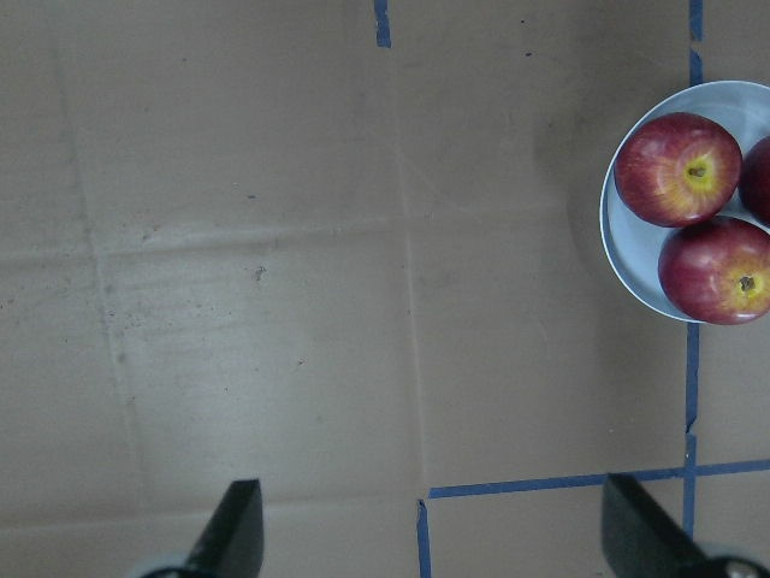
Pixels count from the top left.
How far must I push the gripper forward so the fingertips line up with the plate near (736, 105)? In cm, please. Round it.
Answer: 28 cm.
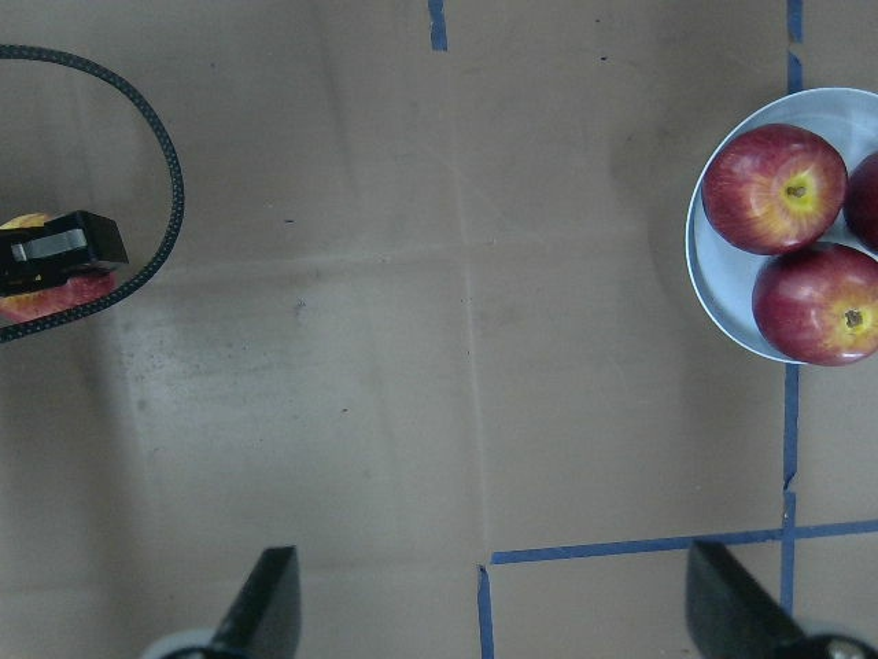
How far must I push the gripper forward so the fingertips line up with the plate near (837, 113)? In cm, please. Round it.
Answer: 28 cm.
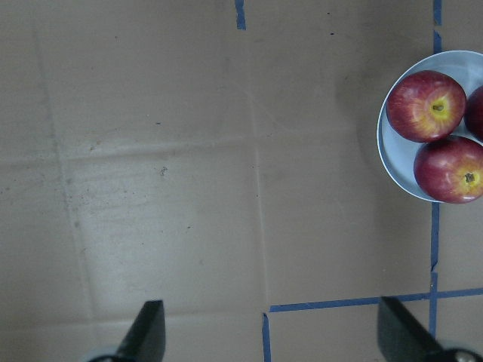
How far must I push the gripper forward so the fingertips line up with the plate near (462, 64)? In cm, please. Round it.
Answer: 28 cm.
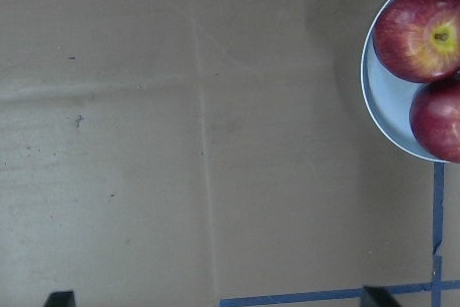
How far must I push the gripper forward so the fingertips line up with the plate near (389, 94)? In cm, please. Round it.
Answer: 29 cm.
